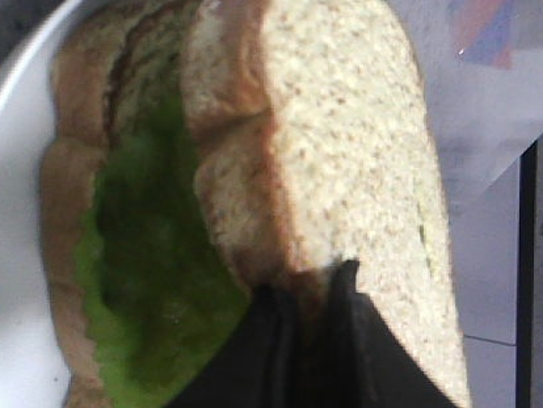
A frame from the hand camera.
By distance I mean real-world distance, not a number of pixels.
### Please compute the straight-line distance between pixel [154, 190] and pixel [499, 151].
about 48.0 centimetres

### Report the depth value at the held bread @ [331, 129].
about 13.2 centimetres

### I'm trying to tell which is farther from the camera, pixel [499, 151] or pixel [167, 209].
pixel [499, 151]

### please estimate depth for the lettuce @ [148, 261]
about 15.2 centimetres

